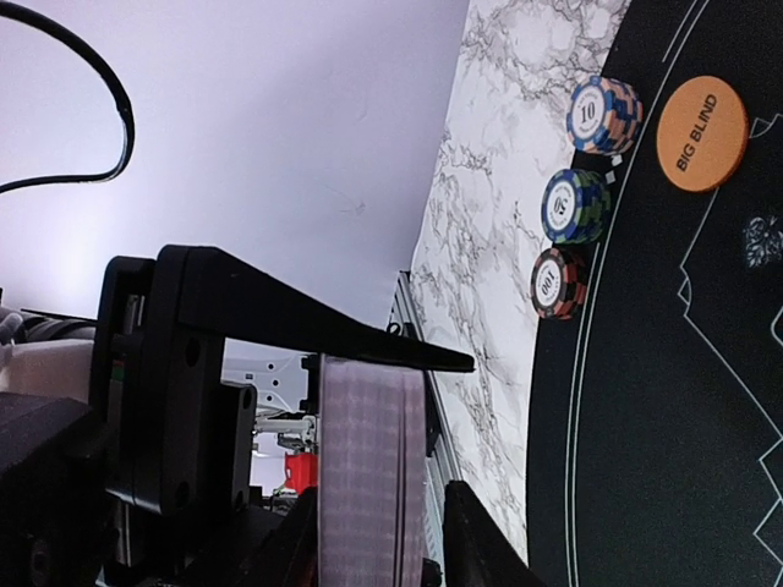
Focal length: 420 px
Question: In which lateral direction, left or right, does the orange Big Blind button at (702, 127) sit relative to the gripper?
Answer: Confirmed: right.

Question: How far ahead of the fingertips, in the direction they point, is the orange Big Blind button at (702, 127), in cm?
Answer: 7.8 cm from the fingertips.

